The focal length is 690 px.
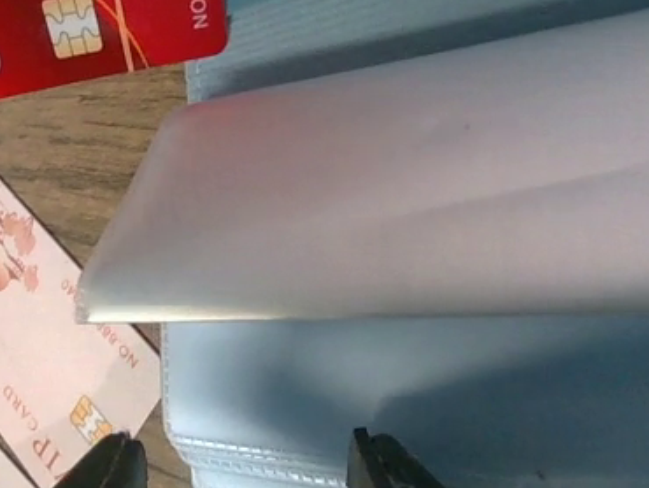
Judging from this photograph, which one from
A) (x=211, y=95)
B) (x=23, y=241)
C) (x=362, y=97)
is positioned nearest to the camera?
(x=362, y=97)

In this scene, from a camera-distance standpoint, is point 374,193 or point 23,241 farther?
point 23,241

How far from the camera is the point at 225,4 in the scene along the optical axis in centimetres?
11.4

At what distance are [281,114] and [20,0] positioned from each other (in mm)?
47

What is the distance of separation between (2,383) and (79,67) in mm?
91

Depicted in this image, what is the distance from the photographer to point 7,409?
0.16 metres

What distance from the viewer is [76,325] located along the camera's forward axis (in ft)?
0.49

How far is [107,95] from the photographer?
0.458 feet

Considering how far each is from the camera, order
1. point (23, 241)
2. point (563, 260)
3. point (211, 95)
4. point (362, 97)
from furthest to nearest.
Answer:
point (23, 241) > point (211, 95) > point (362, 97) > point (563, 260)

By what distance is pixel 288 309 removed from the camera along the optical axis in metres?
0.08

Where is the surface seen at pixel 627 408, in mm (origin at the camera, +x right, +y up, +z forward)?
(34, -19, 83)

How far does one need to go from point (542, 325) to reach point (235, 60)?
6.5 centimetres

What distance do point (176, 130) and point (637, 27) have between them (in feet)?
0.21

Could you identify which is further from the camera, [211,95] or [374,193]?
[211,95]

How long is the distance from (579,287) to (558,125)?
19 mm

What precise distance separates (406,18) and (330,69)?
0.045 ft

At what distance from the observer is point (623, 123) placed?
7.5cm

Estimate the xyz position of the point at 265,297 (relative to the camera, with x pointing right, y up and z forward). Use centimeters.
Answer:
(-0.7, -0.6, 8.2)

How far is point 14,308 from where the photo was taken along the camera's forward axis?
0.16 meters

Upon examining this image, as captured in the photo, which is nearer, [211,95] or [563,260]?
[563,260]

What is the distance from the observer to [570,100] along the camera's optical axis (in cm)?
7.9

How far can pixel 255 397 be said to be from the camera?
0.11 metres

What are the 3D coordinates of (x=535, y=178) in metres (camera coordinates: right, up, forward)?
(0.022, 0.007, 0.075)
